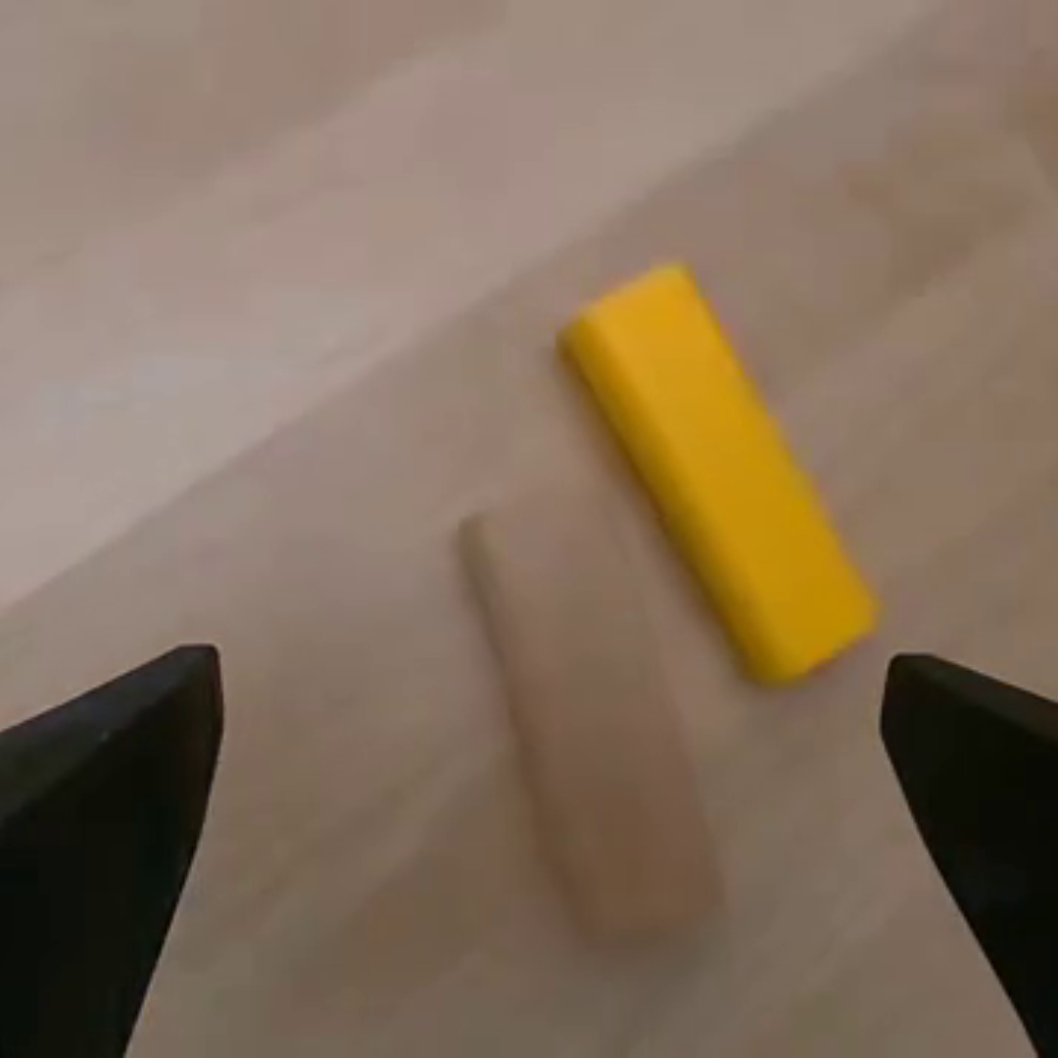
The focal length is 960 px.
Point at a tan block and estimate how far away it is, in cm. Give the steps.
Location: (592, 730)
Endpoints: (530, 492), (651, 934)
Size in the image = √((651 - 530)² + (934 - 492)²) = 458 px
True size ≈ 8.4 cm
Distance from the camera = focal length × true size / size in the image = 960 × 8.4 / 458 = 17.6 cm
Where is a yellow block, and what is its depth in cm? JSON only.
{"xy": [724, 468], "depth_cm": 17.0}
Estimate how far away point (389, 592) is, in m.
0.17
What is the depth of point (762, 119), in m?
0.20
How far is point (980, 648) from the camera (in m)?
0.19
